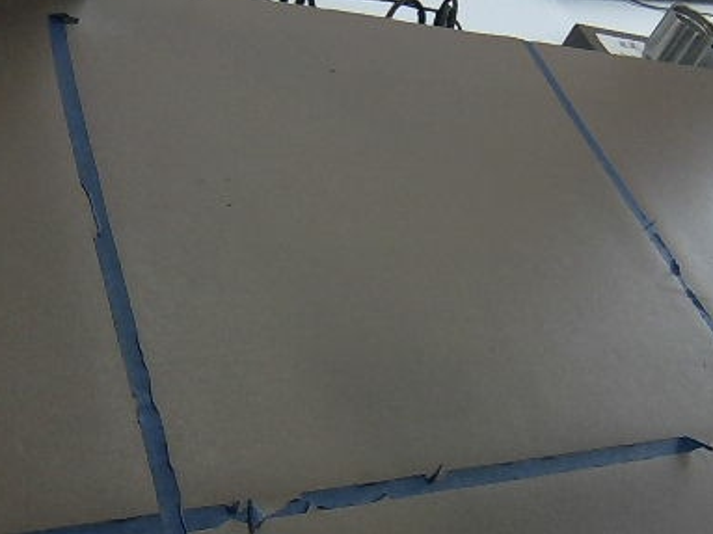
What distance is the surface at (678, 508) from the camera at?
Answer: About 0.461 meters.
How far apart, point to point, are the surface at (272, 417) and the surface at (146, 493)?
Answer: About 0.073 meters.
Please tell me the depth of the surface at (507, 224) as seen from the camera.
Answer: About 0.580 meters.
